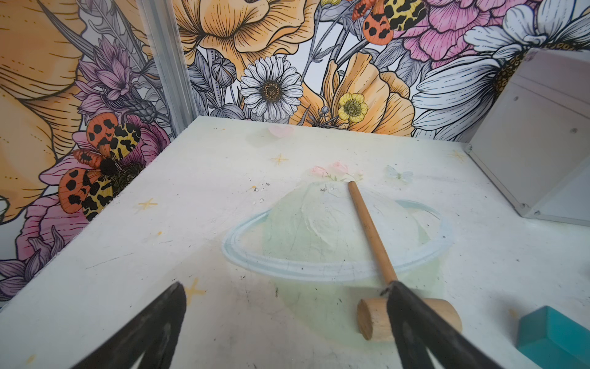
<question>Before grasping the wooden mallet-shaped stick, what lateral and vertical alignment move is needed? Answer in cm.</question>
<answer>Approximately 7 cm to the right and 7 cm down.</answer>
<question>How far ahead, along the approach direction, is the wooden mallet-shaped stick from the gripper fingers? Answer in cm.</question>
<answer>Roughly 3 cm.</answer>
